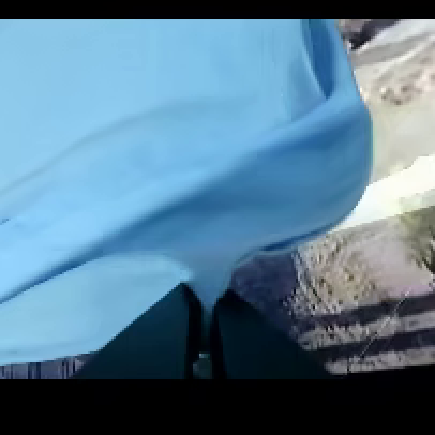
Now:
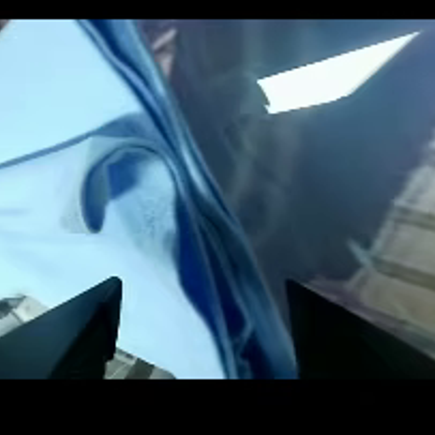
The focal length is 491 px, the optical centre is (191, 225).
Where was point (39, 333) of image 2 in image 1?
on the gripper
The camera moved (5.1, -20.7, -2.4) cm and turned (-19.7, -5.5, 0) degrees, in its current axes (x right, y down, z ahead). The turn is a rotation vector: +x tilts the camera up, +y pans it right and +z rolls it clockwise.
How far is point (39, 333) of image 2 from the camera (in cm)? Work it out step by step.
In image 1: it moves with the camera, so can't triangulate
Depth ~ 14.8 cm
